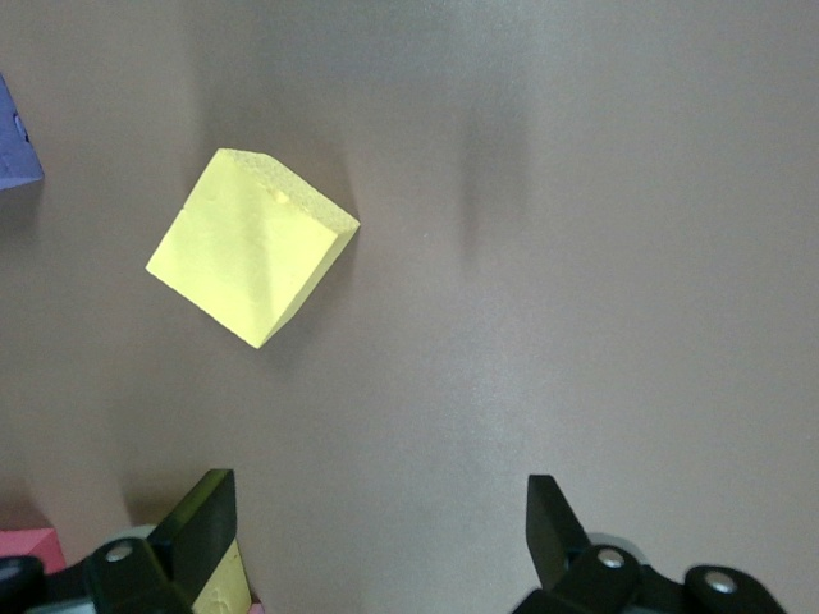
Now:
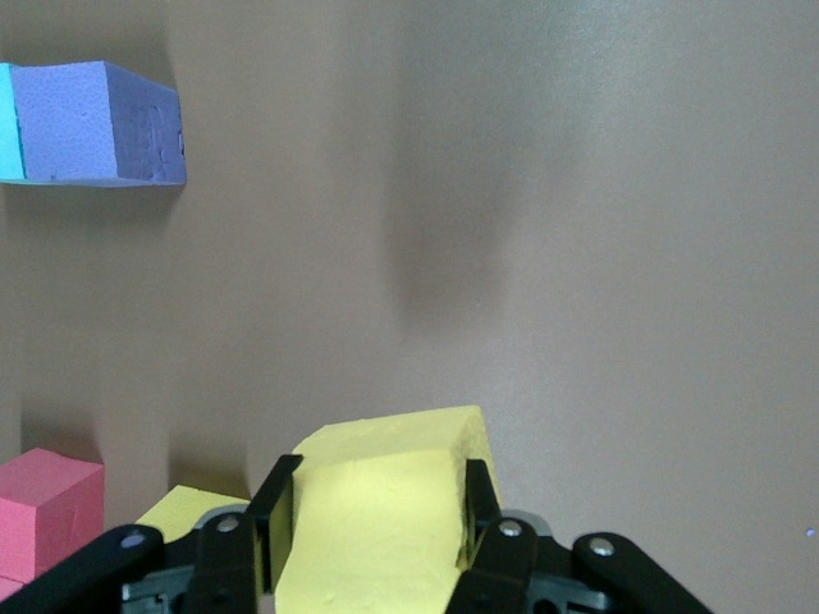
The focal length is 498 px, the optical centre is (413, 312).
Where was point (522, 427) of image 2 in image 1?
[509, 366]
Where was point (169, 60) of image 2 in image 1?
out of view
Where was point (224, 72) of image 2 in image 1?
[45, 24]
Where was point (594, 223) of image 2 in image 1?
[536, 107]
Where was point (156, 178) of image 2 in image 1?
[1, 177]
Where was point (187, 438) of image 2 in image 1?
[138, 473]
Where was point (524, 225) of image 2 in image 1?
[455, 130]
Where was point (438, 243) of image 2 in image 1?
[361, 176]
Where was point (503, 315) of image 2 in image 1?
[457, 242]
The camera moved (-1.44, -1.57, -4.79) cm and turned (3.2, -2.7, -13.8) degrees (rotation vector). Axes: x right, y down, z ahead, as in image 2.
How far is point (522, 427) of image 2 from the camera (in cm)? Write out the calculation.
In image 1: (509, 366)
Lens distortion: small
With the camera's turn undone = (509, 366) rotated by (-3.2, 2.7, 13.8) degrees = (515, 419)
Disparity in y = 419 − 427 = -8 px, too small to triangulate
Depth ≈ 31.7 cm
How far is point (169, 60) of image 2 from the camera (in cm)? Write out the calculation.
In image 1: out of view, so can't triangulate
Depth ≈ 31.2 cm
